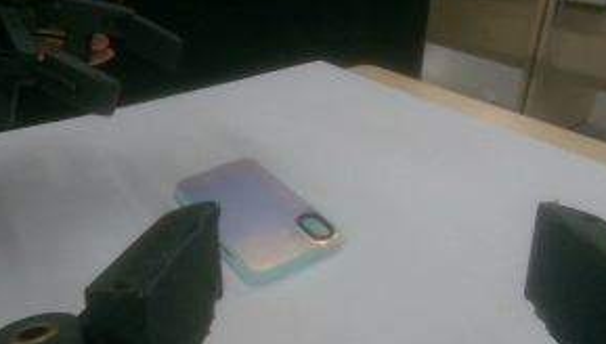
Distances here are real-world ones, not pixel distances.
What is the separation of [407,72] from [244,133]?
122.1cm

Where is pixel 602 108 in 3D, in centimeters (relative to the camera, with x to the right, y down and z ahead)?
(140.6, -30.2, 205.0)

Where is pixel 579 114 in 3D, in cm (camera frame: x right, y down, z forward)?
(124.3, -26.0, 197.1)

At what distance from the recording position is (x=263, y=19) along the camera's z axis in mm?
1382

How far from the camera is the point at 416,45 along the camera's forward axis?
1.526m

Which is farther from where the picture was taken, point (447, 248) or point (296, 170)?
point (296, 170)

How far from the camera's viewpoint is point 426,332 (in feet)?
0.803

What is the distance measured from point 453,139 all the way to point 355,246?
0.670ft

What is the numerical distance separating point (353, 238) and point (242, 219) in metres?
0.087

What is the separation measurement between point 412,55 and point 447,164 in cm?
122.1

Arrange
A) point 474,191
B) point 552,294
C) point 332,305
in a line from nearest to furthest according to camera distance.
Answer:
point 552,294 → point 332,305 → point 474,191

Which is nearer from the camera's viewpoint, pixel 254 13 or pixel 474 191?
pixel 474 191

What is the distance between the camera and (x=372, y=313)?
10.22 inches

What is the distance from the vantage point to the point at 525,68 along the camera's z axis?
1682 millimetres

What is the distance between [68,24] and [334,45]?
133.7 cm

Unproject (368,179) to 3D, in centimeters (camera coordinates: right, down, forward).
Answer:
(5.7, 0.7, 39.6)

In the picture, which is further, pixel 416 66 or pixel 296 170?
pixel 416 66

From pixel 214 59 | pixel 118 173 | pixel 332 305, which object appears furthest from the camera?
pixel 214 59

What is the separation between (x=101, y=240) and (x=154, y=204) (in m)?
0.052

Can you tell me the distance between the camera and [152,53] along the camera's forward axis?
0.358 m

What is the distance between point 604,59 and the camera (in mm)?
1456

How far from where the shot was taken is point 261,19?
1.379m

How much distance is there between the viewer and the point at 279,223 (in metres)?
0.345
